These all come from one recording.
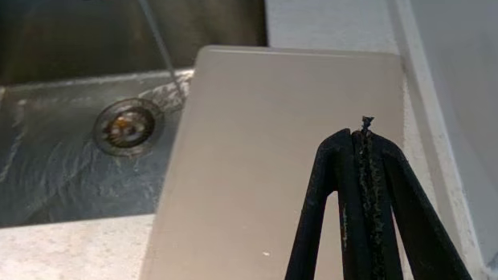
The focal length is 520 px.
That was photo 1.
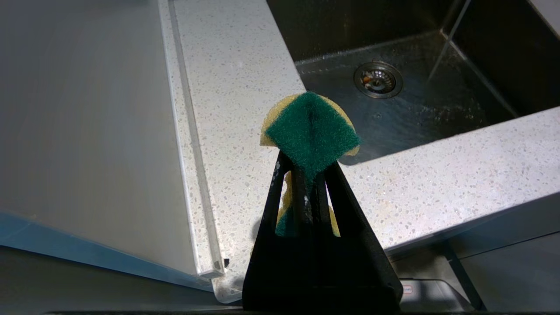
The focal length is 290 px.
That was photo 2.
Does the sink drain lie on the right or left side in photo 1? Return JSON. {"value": "left"}
